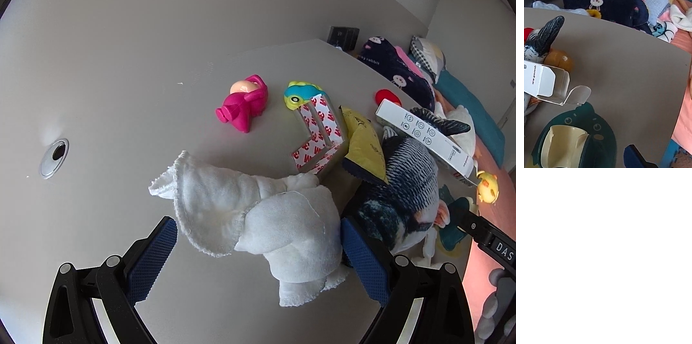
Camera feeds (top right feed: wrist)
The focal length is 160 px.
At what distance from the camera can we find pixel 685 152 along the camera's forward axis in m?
0.866

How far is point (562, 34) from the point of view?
25.9 cm

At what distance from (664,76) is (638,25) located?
12.82 inches

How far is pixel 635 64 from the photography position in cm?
22.0

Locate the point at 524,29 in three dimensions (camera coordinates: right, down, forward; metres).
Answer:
(-0.135, -0.098, 0.235)

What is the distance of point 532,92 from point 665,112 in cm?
14.2

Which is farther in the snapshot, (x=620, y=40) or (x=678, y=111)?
(x=620, y=40)

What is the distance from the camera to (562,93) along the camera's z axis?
0.119m

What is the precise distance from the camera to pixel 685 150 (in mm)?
823

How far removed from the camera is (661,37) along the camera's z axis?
66.2 centimetres

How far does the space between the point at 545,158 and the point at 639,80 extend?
0.479 feet

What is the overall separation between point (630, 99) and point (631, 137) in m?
0.046

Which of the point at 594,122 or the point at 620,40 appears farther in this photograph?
the point at 620,40

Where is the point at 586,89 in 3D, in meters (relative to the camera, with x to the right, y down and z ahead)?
(-0.015, 0.004, 0.112)

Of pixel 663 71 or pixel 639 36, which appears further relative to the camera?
pixel 639 36

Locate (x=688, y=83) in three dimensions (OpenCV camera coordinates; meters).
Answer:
(0.342, -0.012, 0.608)

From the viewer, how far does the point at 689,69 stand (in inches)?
8.89

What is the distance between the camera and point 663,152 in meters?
0.144

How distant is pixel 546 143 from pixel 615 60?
154mm

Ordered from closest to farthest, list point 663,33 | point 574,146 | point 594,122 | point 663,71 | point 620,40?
point 574,146
point 594,122
point 663,71
point 620,40
point 663,33

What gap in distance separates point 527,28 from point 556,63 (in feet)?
0.439

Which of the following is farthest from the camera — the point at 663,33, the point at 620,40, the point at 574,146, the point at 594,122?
the point at 663,33

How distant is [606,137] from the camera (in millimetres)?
150
